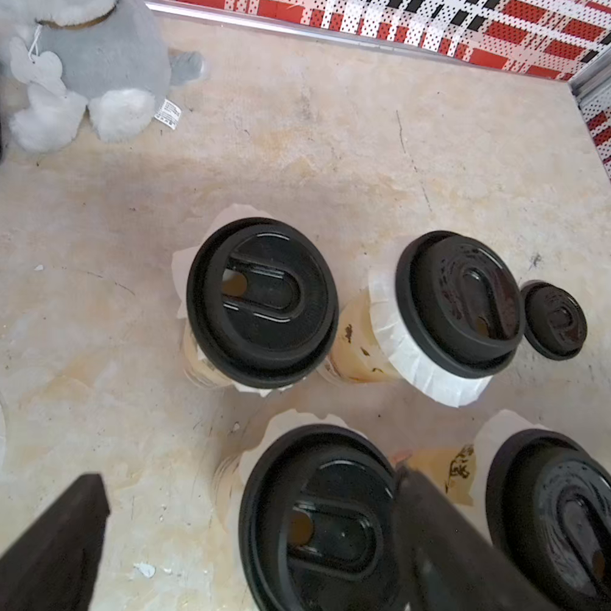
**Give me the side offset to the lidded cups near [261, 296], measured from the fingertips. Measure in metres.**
For the lidded cups near [261, 296]: 0.007 meters right.

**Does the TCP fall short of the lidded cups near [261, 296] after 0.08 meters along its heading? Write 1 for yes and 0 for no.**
1

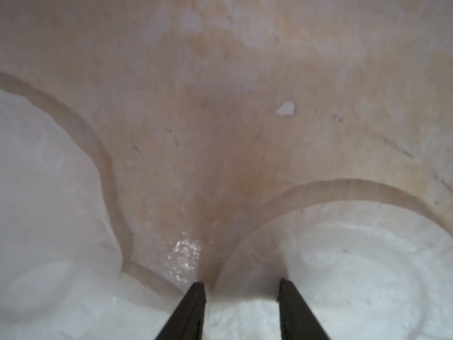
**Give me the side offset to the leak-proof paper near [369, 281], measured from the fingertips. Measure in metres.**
For the leak-proof paper near [369, 281]: 0.059 meters right.

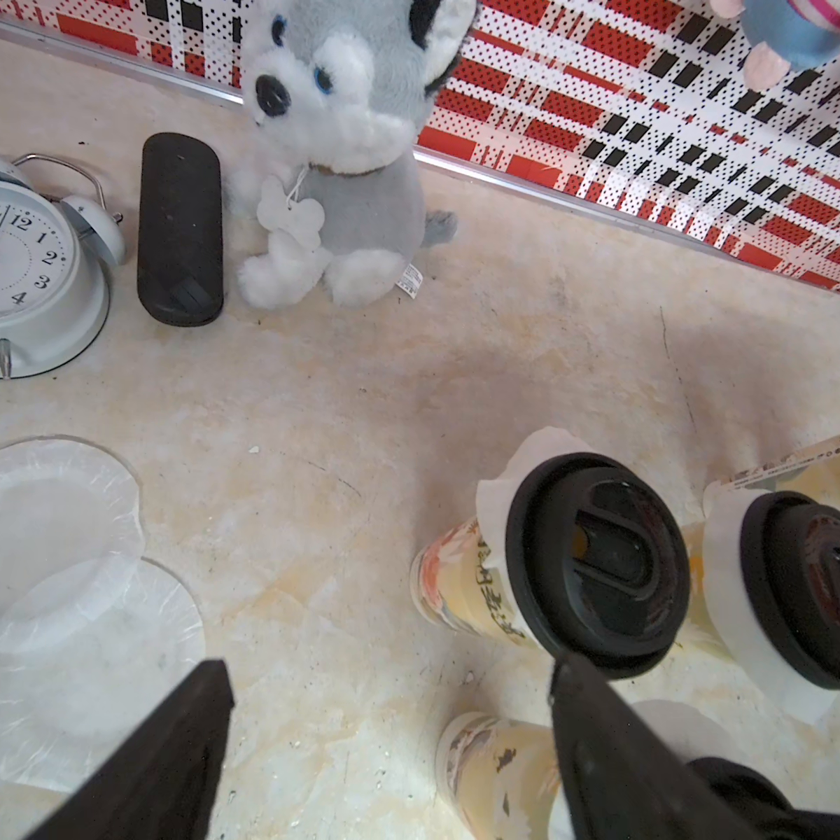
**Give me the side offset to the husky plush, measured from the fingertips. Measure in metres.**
For the husky plush: 0.031 meters left.

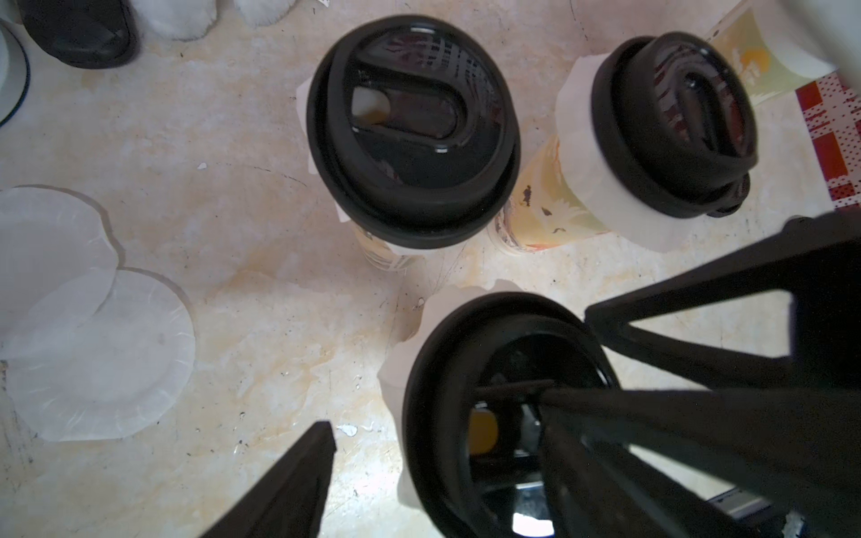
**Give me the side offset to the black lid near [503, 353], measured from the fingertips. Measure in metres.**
For the black lid near [503, 353]: 0.023 meters right.

